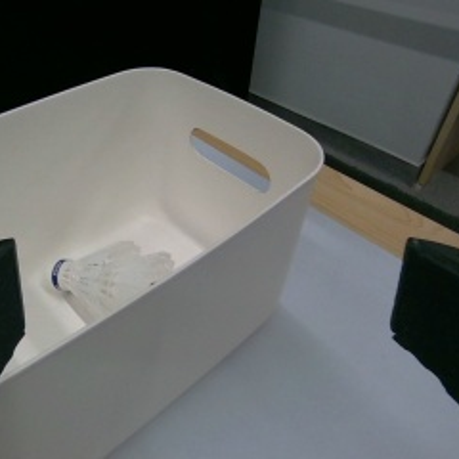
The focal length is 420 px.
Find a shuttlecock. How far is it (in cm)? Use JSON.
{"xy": [106, 278], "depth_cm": 30.5}
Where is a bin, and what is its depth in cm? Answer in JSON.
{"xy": [140, 157], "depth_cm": 36.8}
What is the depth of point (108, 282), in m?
0.304
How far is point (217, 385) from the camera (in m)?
0.290
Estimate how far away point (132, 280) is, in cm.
30.3
